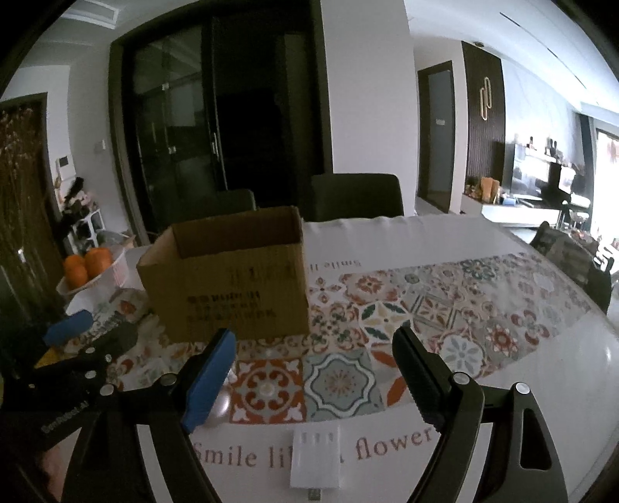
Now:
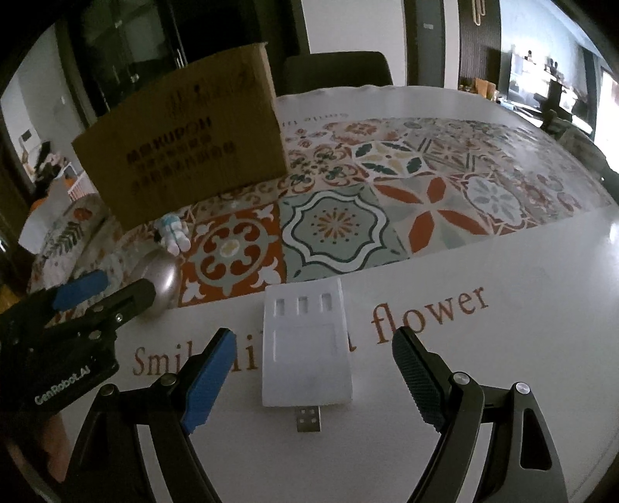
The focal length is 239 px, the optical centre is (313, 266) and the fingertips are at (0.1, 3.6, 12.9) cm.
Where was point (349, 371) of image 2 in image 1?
[339, 472]
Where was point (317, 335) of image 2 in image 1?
[323, 454]
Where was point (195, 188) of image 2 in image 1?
[238, 331]
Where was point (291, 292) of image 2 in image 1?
[310, 430]
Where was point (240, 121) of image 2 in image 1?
[280, 299]
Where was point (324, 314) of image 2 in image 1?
[328, 443]
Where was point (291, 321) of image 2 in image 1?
[309, 446]
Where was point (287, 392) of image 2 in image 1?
[304, 481]
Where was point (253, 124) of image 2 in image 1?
[289, 302]
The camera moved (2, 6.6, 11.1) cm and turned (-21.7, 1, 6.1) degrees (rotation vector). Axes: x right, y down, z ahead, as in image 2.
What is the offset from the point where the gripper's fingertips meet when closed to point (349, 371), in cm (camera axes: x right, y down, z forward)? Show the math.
In image 1: (339, 472)
Lens distortion: too large to triangulate
Depth by eye ≈ 11.2 cm
Right of the camera ≈ 1.8 cm
Down from the camera ≈ 5.3 cm
Offset = (right, down, depth) - fingertips = (1.8, 5.3, 11.2) - (0.1, 3.6, 12.9) = (1.7, 1.7, -1.7) cm
Between the fingers? maybe
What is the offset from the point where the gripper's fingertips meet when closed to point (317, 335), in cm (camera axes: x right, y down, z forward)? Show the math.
In image 1: (323, 454)
Lens distortion: too large to triangulate
Depth by eye ≈ 12.6 cm
Right of the camera ≈ 0.2 cm
Down from the camera ≈ 3.8 cm
Offset = (right, down, depth) - fingertips = (0.2, 3.8, 12.6) - (0.1, 3.6, 12.9) = (0.1, 0.2, -0.3) cm
Between the fingers? yes
